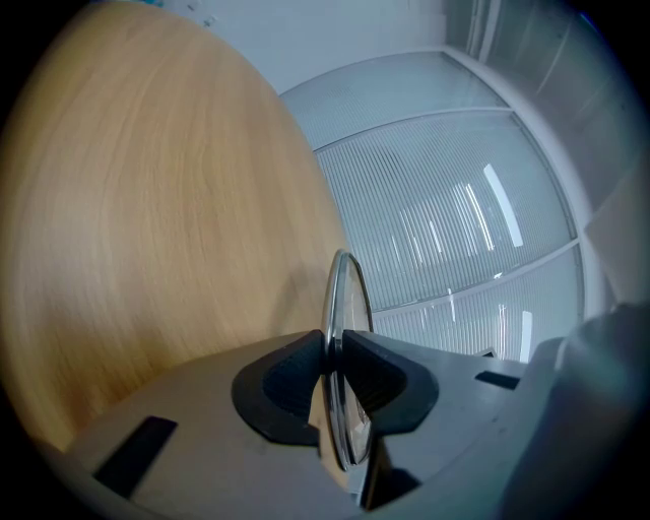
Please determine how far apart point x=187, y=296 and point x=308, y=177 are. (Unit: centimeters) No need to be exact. 40 centimeters
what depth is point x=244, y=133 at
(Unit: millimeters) 157 millimeters
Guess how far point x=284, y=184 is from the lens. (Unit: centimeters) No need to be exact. 24 centimeters
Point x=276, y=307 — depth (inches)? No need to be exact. 6 inches
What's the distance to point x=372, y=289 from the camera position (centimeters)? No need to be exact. 74 centimeters
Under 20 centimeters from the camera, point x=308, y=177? no
